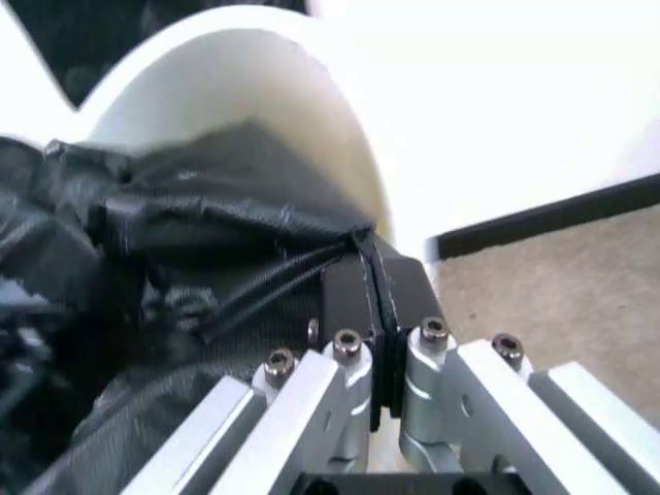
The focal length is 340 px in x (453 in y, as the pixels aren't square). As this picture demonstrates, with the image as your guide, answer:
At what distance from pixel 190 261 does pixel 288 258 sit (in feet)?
0.143

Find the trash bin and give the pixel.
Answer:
[258,93]

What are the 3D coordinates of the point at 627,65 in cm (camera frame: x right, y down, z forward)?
(41.9, -19.1, 45.7)

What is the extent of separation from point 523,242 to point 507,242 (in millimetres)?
26

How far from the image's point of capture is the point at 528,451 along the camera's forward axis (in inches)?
2.28

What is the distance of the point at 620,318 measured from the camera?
1.660 feet

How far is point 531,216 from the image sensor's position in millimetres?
608

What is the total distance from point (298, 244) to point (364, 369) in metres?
0.057

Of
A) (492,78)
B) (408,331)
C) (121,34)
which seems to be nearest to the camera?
(408,331)

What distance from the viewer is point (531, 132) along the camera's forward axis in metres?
0.515

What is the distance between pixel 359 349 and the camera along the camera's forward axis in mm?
85

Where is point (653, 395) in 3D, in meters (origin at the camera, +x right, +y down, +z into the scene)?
(0.442, 0.146, 0.445)

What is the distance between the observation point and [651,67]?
45.8 centimetres

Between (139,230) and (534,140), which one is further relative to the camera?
(534,140)

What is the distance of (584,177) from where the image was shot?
56.5 centimetres

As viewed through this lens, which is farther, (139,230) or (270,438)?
(139,230)

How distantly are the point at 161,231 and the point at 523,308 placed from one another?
0.588 metres

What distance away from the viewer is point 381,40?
43.9 cm
